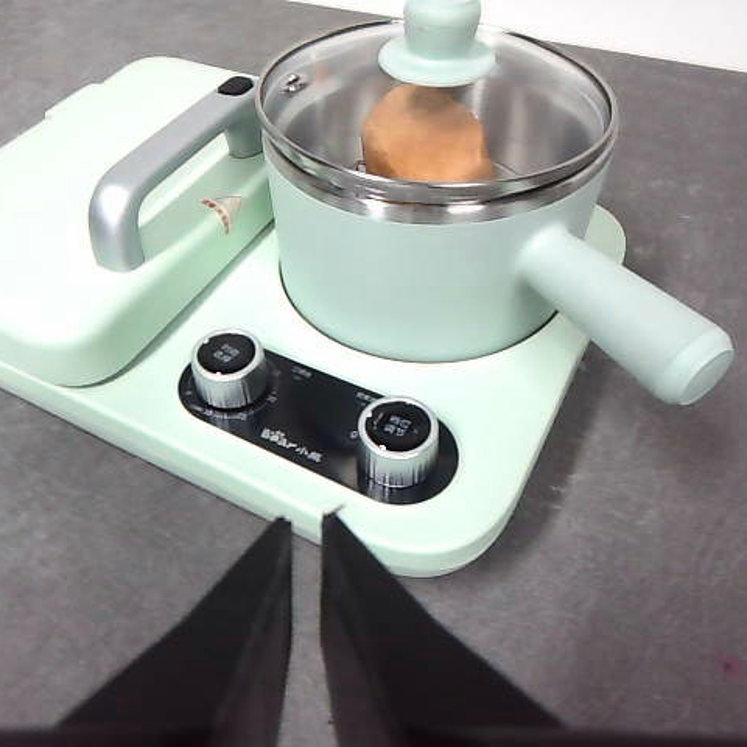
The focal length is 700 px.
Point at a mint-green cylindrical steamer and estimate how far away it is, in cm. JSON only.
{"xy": [410, 271], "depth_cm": 29.0}
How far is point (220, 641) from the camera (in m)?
0.081
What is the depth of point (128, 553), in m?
0.331
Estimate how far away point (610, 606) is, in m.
0.304
